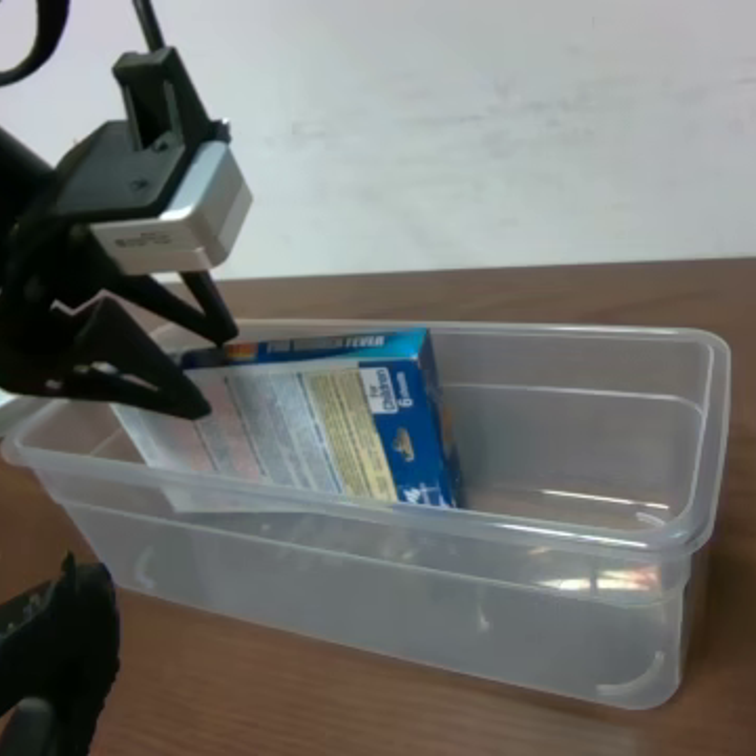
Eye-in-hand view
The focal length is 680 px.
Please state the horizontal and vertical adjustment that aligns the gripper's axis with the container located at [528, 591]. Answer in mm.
right: 25 mm, then down: 91 mm
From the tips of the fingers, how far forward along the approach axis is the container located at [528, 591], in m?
~0.108 m
